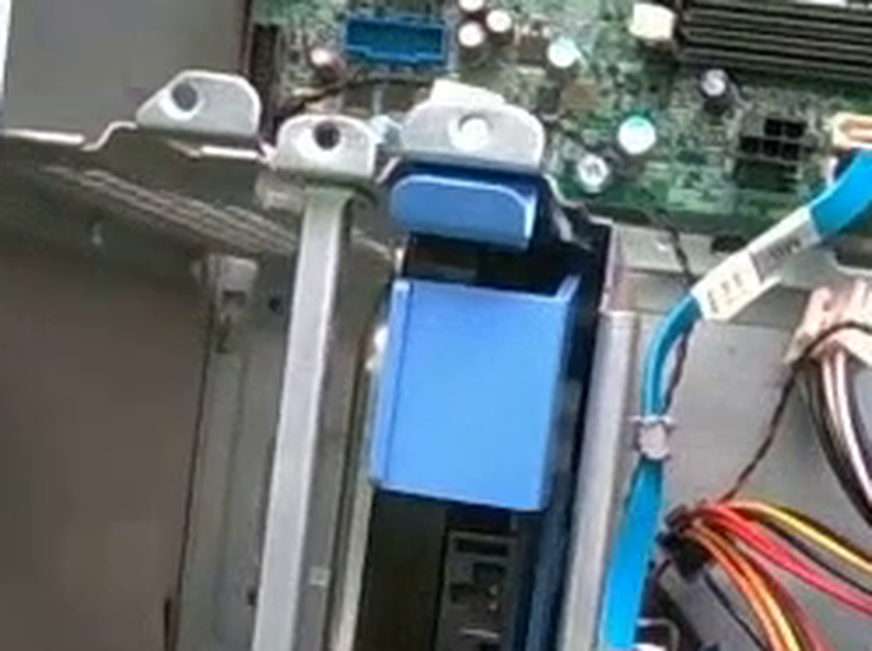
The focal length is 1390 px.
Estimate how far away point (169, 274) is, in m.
0.293
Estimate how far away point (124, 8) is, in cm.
25.1
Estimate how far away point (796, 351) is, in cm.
30.3
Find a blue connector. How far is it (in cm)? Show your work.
Location: (383, 40)
Edge pixels: (344, 42), (446, 42)
Size in the image = 446 - 344 = 102 px
True size ≈ 2.2 cm
Depth = focal length · true size / size in the image = 1390 · 2.2 / 102 = 30.0 cm
